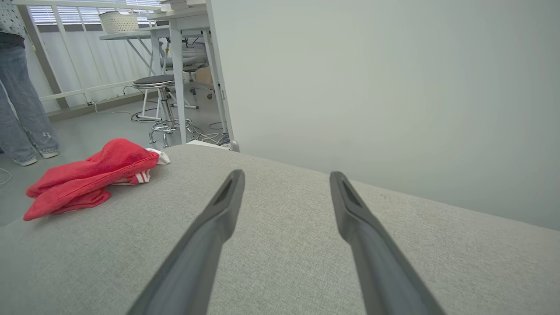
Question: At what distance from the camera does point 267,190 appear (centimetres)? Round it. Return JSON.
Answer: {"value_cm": 41}

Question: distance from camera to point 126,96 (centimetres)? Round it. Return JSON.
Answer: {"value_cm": 288}

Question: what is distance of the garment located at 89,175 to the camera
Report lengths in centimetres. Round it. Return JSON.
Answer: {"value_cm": 39}

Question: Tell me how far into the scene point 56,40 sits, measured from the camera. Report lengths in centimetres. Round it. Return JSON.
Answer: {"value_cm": 215}

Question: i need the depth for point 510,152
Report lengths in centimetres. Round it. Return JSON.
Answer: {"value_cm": 44}

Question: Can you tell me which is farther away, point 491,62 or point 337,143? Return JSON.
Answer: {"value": "point 337,143"}

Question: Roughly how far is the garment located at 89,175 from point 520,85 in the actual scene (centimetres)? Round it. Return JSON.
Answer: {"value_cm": 83}

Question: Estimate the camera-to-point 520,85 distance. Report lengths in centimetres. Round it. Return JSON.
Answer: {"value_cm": 39}

